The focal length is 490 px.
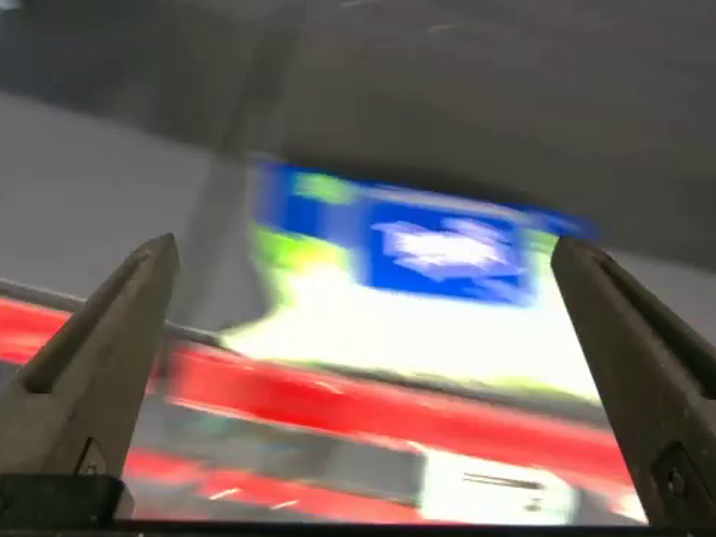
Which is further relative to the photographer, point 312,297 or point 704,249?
point 704,249

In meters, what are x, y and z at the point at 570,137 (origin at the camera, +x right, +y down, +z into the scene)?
(0.174, -0.108, 0.421)

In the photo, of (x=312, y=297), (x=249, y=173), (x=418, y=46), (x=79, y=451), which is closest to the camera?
(x=79, y=451)

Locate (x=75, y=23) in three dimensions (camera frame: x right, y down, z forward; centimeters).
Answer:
(-21.4, -18.6, 35.8)

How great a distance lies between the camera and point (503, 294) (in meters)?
0.263

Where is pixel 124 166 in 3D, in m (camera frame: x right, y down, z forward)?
(-0.148, -0.065, 0.302)

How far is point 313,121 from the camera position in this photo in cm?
36.4

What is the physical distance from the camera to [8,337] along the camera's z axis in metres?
0.250

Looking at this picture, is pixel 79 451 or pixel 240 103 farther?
pixel 240 103

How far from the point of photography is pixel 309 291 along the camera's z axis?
24.4 cm

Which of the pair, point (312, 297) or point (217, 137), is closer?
point (312, 297)

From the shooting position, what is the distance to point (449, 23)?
15.02 inches

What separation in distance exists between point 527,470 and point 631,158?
0.280m

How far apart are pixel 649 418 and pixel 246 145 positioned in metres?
0.299

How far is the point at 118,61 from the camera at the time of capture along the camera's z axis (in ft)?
1.142

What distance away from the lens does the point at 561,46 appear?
407 millimetres

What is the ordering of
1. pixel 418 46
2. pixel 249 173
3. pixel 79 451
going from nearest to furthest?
pixel 79 451 < pixel 249 173 < pixel 418 46

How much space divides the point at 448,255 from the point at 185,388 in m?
0.159

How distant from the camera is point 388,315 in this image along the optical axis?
0.823 ft

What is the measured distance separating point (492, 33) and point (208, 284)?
11.44 inches

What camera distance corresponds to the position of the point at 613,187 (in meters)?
0.411

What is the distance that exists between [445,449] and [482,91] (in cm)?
29.1
